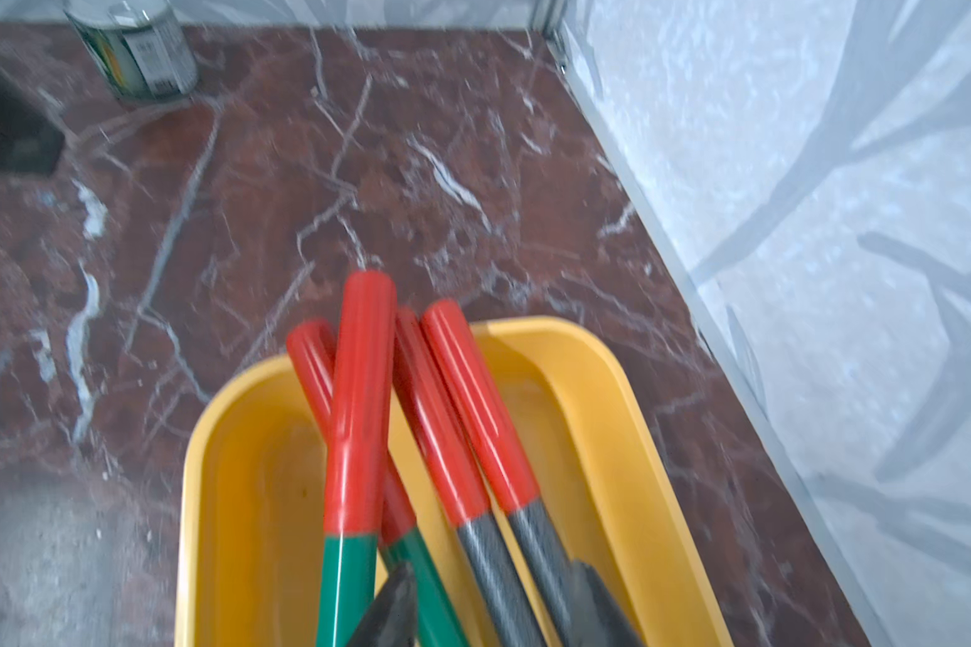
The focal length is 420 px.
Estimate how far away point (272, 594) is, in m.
0.243
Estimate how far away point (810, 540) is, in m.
0.332
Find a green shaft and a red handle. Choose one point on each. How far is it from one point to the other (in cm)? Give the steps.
Green shaft: at (443, 641), depth ≈ 20.2 cm
Red handle: at (447, 330), depth ≈ 23.4 cm
Difference across the image ≈ 13.9 cm
Depth difference = 23.4 - 20.2 = 3.2 cm
Straight-line distance = sqrt(difference across the image^2 + depth difference^2) = sqrt(13.9^2 + 3.2^2) = 14.3 cm
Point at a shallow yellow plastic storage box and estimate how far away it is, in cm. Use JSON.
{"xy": [254, 457], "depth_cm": 25.4}
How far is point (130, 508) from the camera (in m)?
0.250
